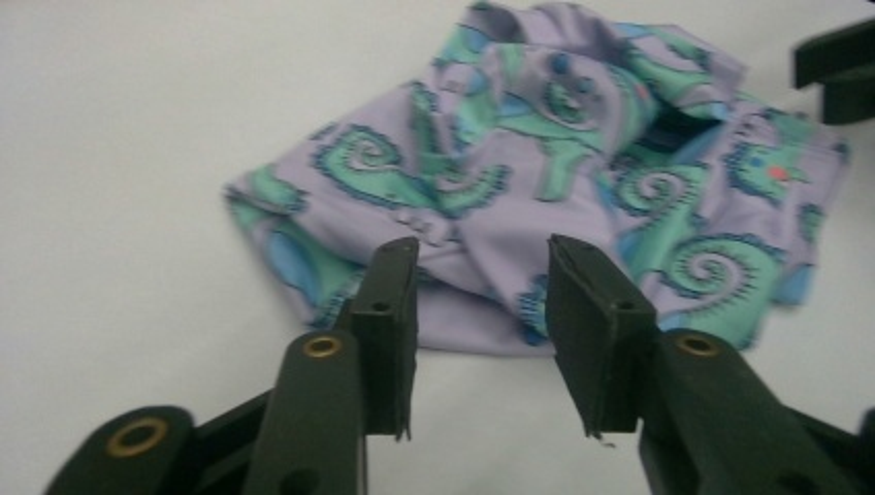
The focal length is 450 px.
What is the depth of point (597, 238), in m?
0.169
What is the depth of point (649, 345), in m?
0.072
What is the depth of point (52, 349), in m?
0.153
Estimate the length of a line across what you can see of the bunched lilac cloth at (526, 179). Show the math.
Real size ≈ 28.3 cm
Edges: (238, 179), (838, 179)
Apparent size = 838 - 238 = 600 px
